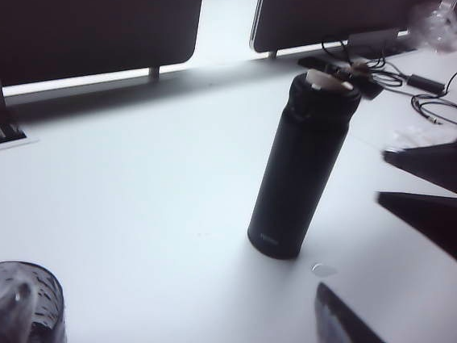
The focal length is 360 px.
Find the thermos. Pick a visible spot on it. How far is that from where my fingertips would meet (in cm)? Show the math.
Where the fingertips would meet: at (170, 297), depth ≈ 9.5 cm
Thermos: at (300, 174), depth ≈ 36.4 cm
Forward = object depth - fingertip depth = 36.4 - 9.5 = 26.9 cm
Right of the fingertips ≈ 10.3 cm
Down from the fingertips ≈ -1.4 cm
Straight-line distance = √(forward² + right² + down²) = √(26.9² + 10.3² + (-1.4)²) = 28.8 cm
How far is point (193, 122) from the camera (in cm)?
64.8
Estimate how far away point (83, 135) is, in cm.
56.3
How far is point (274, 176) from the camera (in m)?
0.380
